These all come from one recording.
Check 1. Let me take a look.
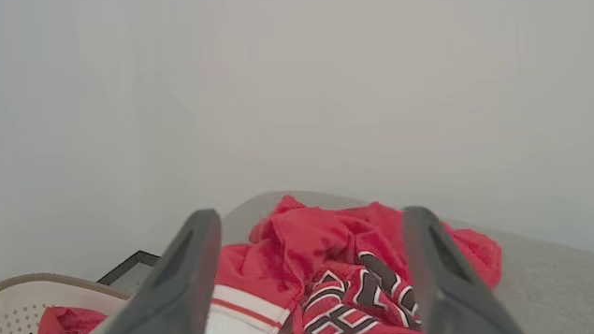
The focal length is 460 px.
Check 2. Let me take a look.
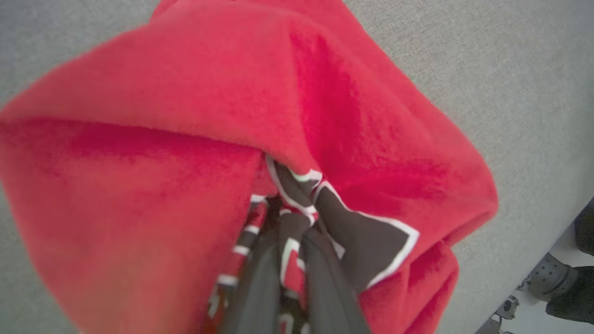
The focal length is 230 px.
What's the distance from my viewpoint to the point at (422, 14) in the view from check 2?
About 16.0 centimeters.
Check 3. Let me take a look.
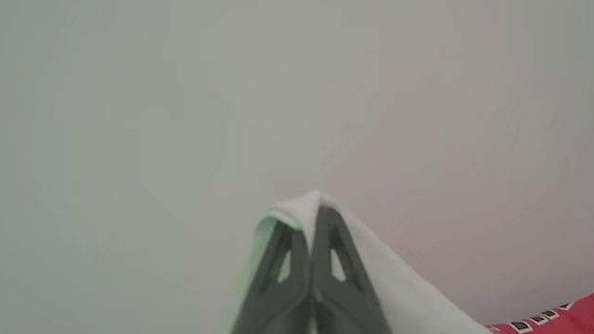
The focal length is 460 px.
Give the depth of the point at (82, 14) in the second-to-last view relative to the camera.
About 12.0 centimeters.
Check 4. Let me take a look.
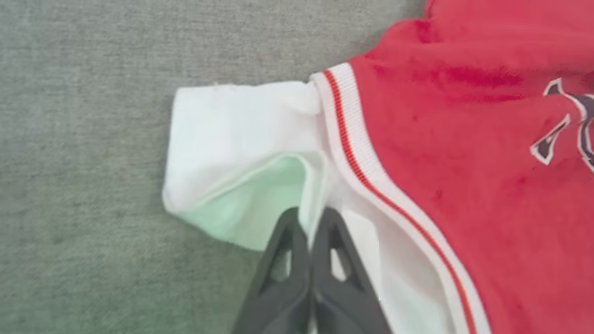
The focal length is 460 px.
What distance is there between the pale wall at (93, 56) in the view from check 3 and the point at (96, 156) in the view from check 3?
About 4.8 centimeters.
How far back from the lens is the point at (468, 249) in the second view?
About 17.1 centimeters.
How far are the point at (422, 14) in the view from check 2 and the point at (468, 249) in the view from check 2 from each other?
About 17.8 centimeters.
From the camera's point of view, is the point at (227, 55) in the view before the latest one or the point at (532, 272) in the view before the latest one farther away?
The point at (532, 272) in the view before the latest one.
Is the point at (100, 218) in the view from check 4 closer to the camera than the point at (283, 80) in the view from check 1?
Yes.
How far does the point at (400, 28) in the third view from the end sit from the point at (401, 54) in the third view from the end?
About 1.9 centimeters.
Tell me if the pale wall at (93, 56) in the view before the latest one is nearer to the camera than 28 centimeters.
Yes.
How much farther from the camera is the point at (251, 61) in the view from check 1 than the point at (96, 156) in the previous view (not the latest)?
48.9 centimeters.
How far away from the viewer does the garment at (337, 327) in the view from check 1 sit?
About 29.3 centimeters.
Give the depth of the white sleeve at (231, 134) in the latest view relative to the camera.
About 14.7 centimeters.
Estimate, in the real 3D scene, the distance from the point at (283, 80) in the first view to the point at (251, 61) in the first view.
About 6.1 centimeters.
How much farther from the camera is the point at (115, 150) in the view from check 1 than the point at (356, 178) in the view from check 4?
72.5 centimeters.
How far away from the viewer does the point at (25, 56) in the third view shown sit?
About 20.8 centimeters.
